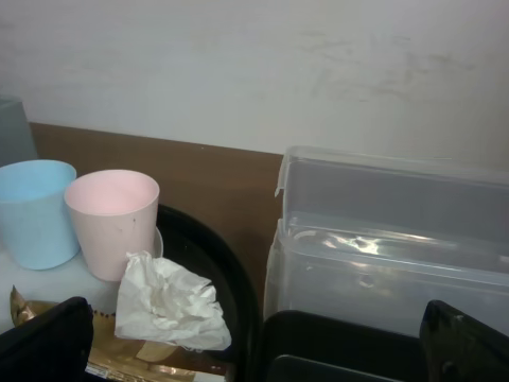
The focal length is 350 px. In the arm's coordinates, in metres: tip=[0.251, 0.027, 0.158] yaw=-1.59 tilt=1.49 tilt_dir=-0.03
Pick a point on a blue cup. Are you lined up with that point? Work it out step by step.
Blue cup: at (20, 190)
Spot straight below the gripper: below the image
Error right in the image ≈ -0.212 m
Error up in the image ≈ 0.210 m
Image right, in the arm's axes = (cos(yaw), sin(yaw)) = (cos(-1.59), sin(-1.59)) = (-0.019, -1.000)
Image up, in the arm's axes = (-sin(yaw), cos(yaw)) = (1.000, -0.019)
Move = error right * image right + error up * image up = -0.212 * (-0.019, -1.000) + 0.210 * (1.000, -0.019) = (0.214, 0.208) m
Target = tip + move = (0.251, 0.027) + (0.214, 0.208) = (0.465, 0.235) m
Distance to move = sqrt(0.214^2 + 0.208^2) = 0.298 m
Lined up (within 0.02 m)? 0.298 >= 0.02, so no
